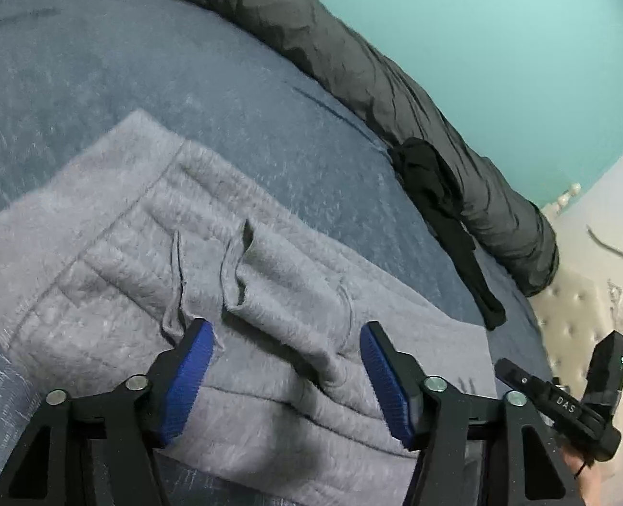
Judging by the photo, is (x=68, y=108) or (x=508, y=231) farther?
(x=508, y=231)

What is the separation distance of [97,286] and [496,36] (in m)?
1.232

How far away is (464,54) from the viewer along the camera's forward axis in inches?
29.83

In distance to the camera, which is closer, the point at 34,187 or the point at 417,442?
the point at 417,442

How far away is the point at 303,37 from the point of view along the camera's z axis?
1.798 ft

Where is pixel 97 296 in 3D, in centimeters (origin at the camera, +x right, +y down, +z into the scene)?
(-10.5, 2.2, 11.9)

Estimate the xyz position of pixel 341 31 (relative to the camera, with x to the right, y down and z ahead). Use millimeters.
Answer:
(86, -531, 576)

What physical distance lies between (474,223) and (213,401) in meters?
0.909

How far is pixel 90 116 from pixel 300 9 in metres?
0.584

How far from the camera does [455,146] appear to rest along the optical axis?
73.3cm

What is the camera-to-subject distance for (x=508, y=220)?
85.2 cm

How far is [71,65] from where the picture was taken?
19.9cm

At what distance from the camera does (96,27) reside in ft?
0.829

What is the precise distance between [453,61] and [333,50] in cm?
51.1

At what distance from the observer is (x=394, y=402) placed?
0.258 feet

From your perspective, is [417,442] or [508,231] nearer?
[417,442]

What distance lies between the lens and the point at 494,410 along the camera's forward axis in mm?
67
